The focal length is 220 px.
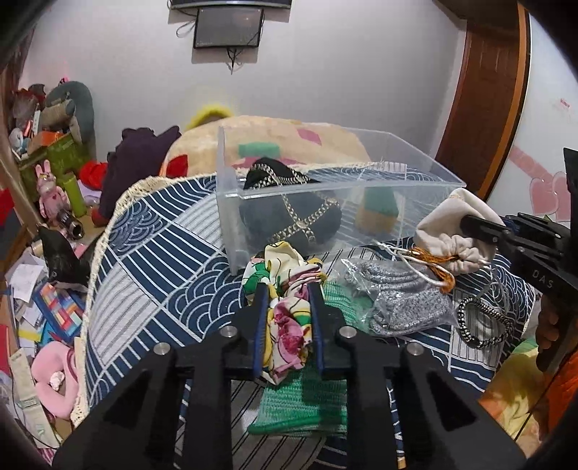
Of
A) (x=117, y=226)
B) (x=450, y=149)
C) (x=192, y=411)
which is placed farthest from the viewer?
(x=450, y=149)

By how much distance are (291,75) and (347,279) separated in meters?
1.50

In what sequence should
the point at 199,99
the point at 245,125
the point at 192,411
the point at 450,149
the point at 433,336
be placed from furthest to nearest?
the point at 450,149
the point at 199,99
the point at 245,125
the point at 433,336
the point at 192,411

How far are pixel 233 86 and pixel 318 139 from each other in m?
1.26

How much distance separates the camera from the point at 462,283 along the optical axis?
0.569 ft

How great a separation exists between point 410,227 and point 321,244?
10.2 centimetres

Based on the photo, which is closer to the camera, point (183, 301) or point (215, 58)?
point (183, 301)

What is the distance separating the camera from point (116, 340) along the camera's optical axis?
4.53 inches

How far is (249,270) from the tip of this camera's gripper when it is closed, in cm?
3.1

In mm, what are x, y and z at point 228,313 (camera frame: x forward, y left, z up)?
(149, 44, -57)

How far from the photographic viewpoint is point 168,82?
3.266ft

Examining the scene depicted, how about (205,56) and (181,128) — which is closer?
(205,56)

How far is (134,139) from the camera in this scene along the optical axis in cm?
54.5

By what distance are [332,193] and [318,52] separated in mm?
1539

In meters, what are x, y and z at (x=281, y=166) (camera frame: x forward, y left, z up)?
(0.216, 0.008, 0.068)

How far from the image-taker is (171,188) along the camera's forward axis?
25.4 centimetres

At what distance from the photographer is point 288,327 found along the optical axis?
97mm

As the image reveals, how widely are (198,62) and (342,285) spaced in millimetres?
1492

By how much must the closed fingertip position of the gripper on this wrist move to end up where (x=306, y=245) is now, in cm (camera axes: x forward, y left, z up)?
(5.3, -1.5, 2.5)

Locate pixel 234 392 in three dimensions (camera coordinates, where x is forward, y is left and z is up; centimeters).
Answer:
(10.8, 3.4, -9.8)

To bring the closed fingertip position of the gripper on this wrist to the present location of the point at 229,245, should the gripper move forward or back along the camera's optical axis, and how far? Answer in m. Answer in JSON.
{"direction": "forward", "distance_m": 0.024}

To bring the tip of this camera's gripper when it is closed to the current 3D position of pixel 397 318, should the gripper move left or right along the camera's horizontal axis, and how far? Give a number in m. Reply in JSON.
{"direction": "right", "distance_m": 0.071}

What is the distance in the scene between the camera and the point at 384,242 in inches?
8.32

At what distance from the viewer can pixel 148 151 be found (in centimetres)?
54.1

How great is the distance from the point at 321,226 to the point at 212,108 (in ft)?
4.64

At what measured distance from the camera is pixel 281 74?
46.66 inches

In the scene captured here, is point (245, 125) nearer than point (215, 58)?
Yes
